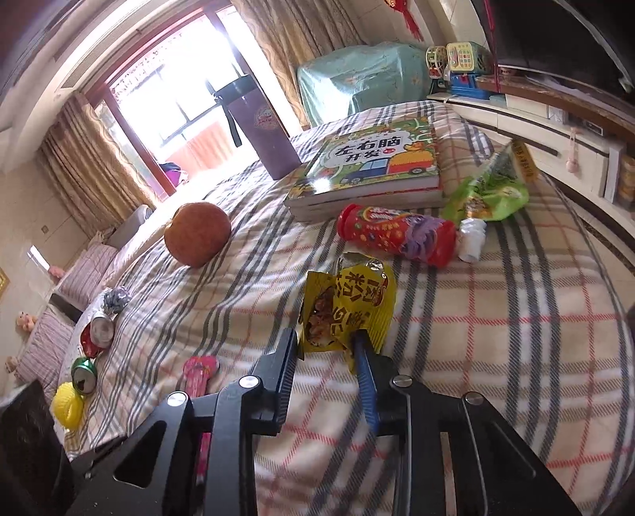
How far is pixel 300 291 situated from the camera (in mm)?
184

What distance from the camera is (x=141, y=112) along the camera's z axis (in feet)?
7.418

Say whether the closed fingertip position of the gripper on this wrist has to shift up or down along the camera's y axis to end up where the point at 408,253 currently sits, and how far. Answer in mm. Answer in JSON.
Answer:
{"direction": "up", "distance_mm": 49}

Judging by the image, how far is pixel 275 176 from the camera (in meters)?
0.402

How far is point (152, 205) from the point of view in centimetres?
198.4

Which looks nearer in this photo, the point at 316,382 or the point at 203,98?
the point at 316,382

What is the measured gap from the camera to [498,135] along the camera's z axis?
81.5cm

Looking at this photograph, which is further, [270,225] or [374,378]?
[270,225]

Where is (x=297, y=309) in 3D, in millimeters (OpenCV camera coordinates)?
(-19, 27, 175)

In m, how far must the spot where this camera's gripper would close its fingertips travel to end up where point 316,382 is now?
0.028

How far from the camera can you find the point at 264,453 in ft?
0.355

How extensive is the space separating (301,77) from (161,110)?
2.560 meters

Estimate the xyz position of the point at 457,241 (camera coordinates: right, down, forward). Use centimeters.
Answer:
(8.9, -2.1, 14.3)

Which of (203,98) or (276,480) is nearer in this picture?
(276,480)

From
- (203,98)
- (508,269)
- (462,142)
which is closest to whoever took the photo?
(508,269)

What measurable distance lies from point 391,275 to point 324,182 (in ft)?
0.497

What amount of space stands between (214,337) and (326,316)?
0.125 meters

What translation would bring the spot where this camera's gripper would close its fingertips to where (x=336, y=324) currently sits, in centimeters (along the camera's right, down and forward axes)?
(0.6, -1.0, -0.7)

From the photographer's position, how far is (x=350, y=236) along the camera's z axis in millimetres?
189

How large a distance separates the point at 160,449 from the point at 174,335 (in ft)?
0.697

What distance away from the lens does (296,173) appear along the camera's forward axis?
1.155 ft

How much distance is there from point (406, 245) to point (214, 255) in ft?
0.808

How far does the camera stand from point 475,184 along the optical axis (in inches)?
5.74

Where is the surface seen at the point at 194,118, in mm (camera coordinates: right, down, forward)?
(-1944, -2328, 2783)

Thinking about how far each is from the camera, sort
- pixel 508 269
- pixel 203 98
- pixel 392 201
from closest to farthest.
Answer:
pixel 508 269 → pixel 392 201 → pixel 203 98

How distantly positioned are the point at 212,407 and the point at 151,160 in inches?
112.46

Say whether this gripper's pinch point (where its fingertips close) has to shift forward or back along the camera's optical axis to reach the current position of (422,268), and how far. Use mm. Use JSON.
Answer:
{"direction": "forward", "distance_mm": 26}
